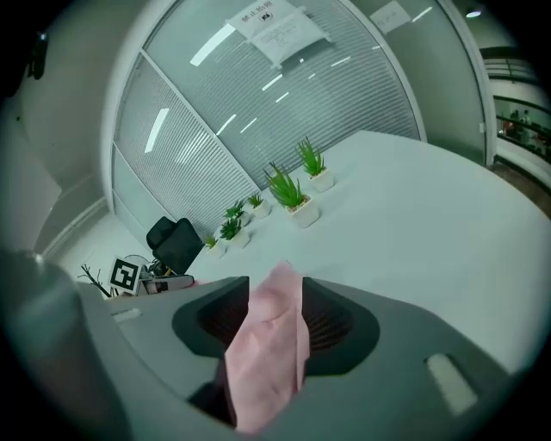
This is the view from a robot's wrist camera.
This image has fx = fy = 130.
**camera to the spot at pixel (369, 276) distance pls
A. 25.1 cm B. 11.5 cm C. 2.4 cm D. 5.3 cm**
B. 11.5 cm

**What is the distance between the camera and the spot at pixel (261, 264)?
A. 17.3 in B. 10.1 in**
B. 10.1 in

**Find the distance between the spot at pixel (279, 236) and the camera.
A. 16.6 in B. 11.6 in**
B. 11.6 in

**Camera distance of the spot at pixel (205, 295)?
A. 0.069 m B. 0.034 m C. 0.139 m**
A. 0.069 m

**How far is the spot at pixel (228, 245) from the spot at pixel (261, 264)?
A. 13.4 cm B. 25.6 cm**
B. 25.6 cm

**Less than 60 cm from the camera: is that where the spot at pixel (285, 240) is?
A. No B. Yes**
B. Yes

